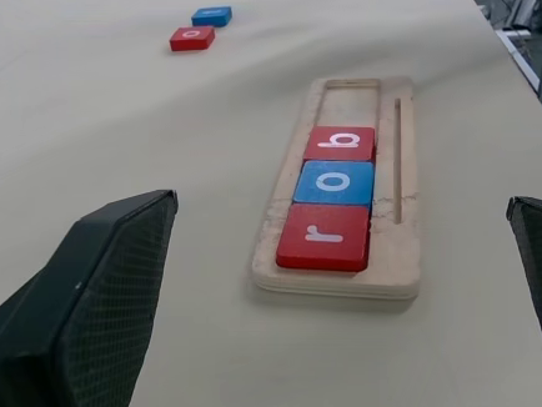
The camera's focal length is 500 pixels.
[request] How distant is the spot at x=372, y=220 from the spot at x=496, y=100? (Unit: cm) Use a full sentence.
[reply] Measured point to point, the spot at x=496, y=100 and the spot at x=372, y=220 are 13.0 cm apart.
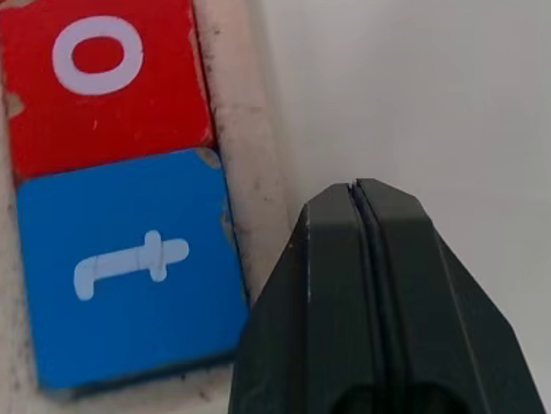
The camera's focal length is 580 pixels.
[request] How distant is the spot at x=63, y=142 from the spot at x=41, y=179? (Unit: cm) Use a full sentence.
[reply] Measured point to point, the spot at x=41, y=179 and the spot at x=63, y=142 are 0.6 cm apart.
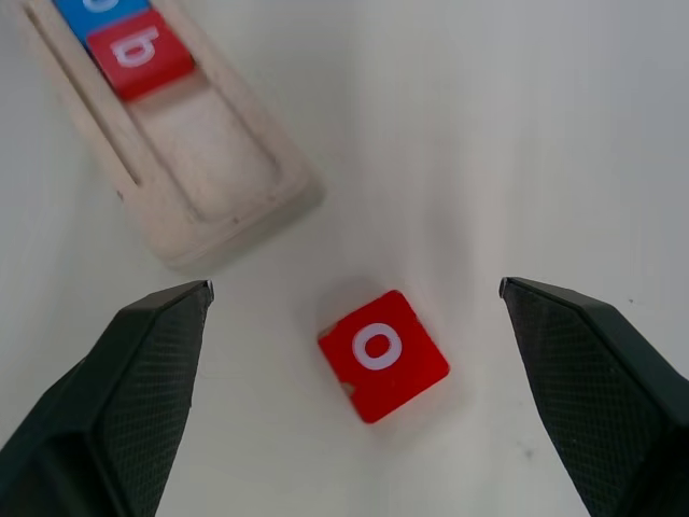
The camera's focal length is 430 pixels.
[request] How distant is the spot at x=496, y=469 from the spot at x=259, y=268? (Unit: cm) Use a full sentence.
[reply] Measured point to point, the spot at x=259, y=268 and the spot at x=496, y=469 are 9.5 cm apart.
